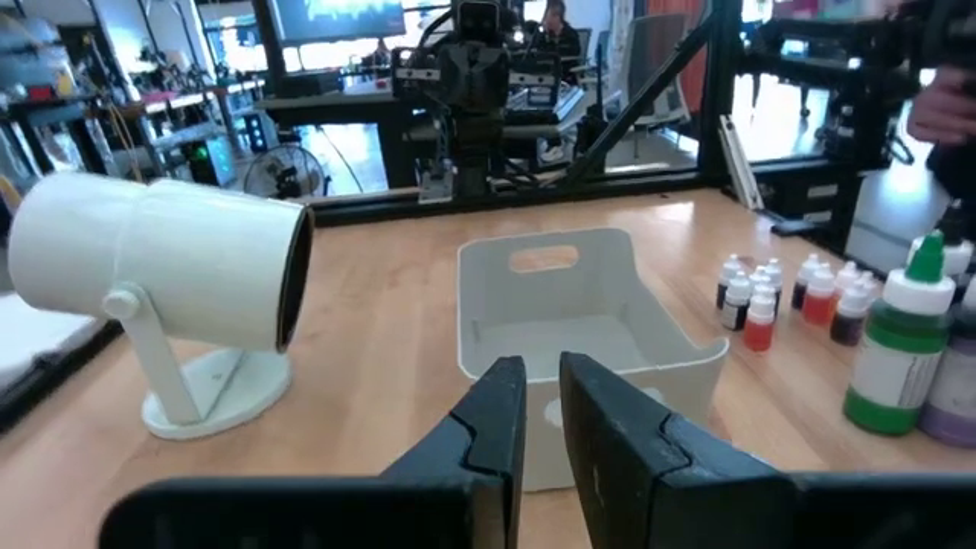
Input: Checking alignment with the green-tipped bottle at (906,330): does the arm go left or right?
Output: right
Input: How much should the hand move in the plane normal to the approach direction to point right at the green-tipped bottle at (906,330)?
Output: 20.6 cm to the right and 5.7 cm down
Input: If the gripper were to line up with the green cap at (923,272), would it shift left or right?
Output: right
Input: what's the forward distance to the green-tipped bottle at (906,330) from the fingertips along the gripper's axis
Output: 13.6 cm
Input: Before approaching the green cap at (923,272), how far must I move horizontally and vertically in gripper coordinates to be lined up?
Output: 20.9 cm to the right and 2.6 cm down
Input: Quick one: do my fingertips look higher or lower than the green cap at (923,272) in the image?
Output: lower
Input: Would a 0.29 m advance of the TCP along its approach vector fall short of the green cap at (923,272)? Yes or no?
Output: no
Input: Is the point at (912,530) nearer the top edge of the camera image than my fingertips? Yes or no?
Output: no
